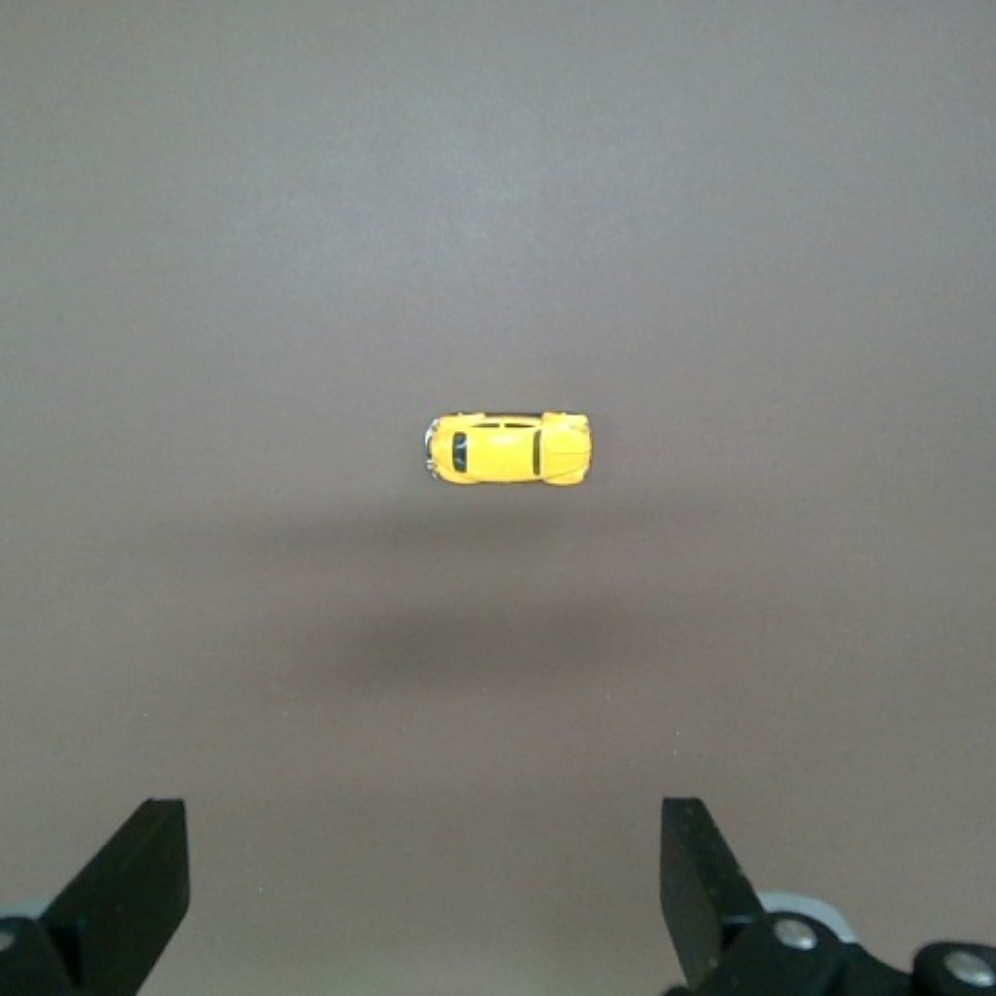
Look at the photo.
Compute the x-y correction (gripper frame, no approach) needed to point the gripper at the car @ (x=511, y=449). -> Right 31 millimeters and up 68 millimeters.
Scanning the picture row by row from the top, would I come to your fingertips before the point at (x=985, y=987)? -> Yes.
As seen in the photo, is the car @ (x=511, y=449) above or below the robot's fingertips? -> Above.
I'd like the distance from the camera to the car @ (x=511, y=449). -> Roughly 516 millimeters.
